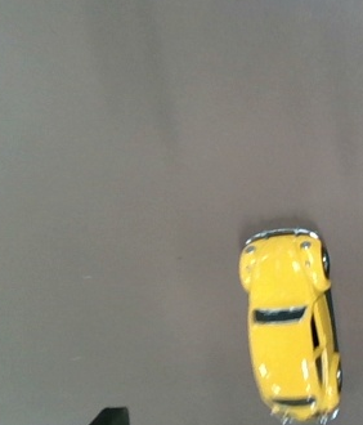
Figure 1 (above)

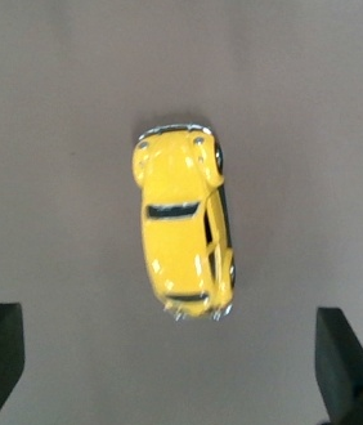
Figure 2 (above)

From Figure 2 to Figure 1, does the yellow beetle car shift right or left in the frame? right
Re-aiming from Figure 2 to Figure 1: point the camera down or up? up
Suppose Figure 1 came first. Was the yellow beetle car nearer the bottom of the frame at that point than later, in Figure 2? yes
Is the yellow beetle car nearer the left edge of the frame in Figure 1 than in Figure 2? no
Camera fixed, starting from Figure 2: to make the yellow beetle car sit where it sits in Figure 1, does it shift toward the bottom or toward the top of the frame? toward the bottom
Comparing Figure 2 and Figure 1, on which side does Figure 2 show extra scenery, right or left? right
